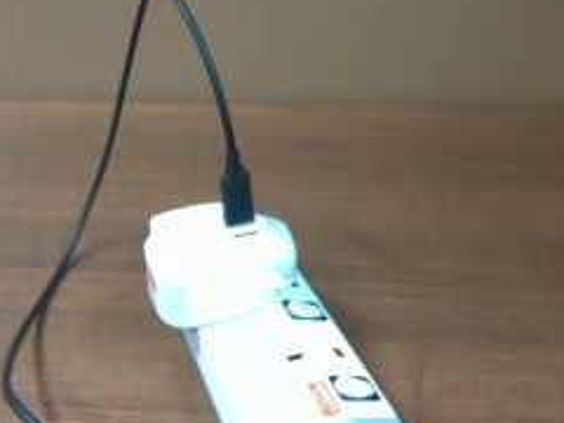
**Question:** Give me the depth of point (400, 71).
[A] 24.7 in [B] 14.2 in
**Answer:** [A] 24.7 in

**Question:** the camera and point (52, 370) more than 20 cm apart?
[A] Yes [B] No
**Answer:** [A] Yes

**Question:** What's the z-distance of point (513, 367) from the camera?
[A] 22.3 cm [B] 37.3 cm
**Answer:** [B] 37.3 cm

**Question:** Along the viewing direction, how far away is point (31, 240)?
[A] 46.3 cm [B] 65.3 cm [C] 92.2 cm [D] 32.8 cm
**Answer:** [A] 46.3 cm

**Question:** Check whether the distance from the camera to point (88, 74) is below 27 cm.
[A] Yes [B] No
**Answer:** [B] No

